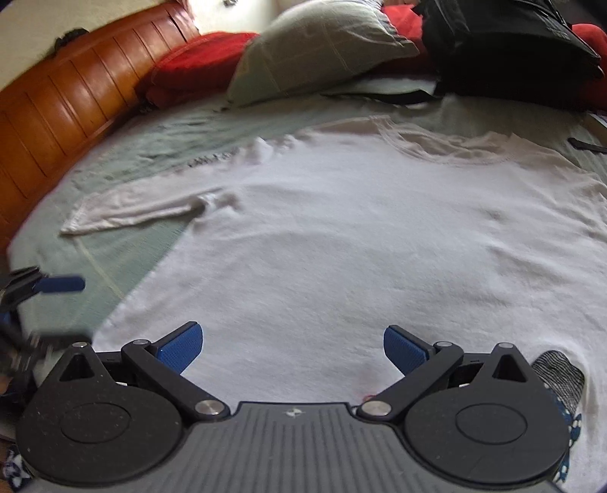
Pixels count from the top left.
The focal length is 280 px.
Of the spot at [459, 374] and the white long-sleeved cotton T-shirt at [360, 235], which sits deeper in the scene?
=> The white long-sleeved cotton T-shirt at [360, 235]
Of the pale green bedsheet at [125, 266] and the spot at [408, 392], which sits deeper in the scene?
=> The pale green bedsheet at [125, 266]
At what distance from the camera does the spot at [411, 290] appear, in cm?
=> 17.4cm
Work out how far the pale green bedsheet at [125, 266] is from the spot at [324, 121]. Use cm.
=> 34.2cm
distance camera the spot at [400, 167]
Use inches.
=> 10.3in
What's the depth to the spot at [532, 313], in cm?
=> 13.2cm
